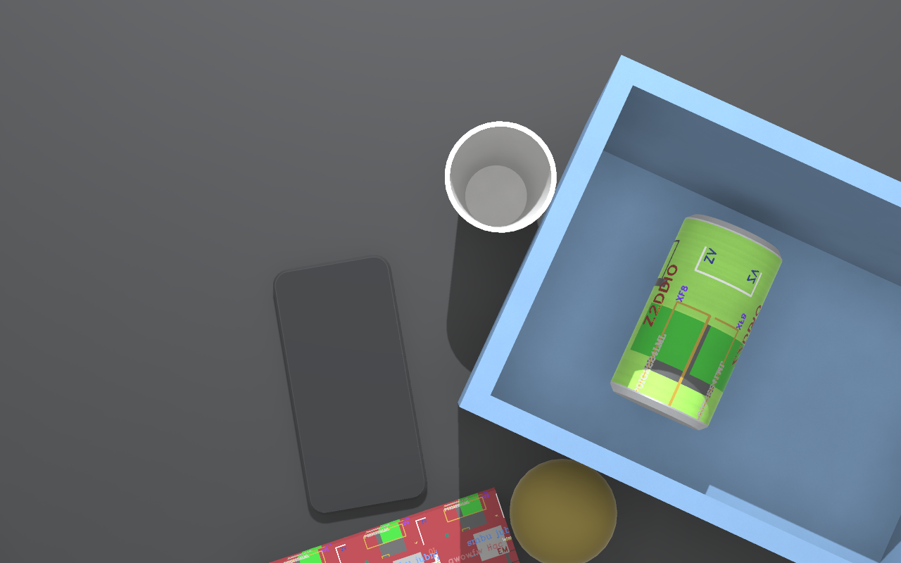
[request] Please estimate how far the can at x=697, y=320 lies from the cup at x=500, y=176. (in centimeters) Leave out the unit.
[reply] 16.4
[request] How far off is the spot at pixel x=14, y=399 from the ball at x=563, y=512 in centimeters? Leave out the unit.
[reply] 36.3
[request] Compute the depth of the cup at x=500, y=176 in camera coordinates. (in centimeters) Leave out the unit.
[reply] 104.9
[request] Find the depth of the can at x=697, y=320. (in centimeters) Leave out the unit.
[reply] 97.8
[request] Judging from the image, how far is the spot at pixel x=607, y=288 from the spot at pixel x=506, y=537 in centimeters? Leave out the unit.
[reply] 17.3
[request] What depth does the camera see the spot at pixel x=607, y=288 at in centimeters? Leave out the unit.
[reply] 104.5
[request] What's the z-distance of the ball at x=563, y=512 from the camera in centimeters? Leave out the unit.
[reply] 97.3
